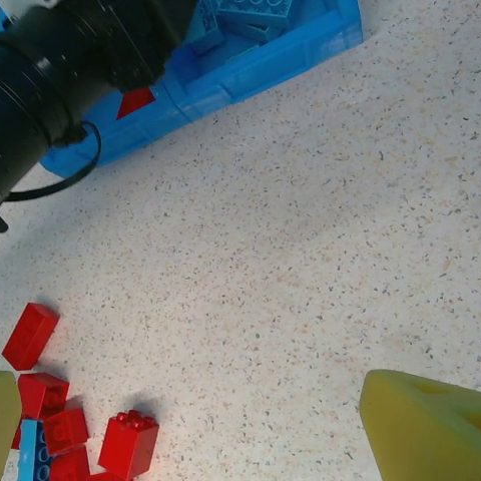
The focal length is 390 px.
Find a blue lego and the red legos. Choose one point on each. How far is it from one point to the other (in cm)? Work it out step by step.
Blue lego: at (31, 453), depth ≈ 35.3 cm
Red legos: at (61, 411), depth ≈ 38.4 cm
Gap across the image ≈ 3.1 cm
Depth gap = 38.4 - 35.3 = 3.1 cm
Straight-line distance = sqrt(gap across the image^2 + depth gap^2) = sqrt(3.1^2 + 3.1^2) = 4.4 cm
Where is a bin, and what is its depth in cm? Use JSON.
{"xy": [282, 55], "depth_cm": 29.6}
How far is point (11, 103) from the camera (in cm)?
17.9
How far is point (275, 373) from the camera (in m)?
0.300
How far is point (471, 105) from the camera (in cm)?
27.6
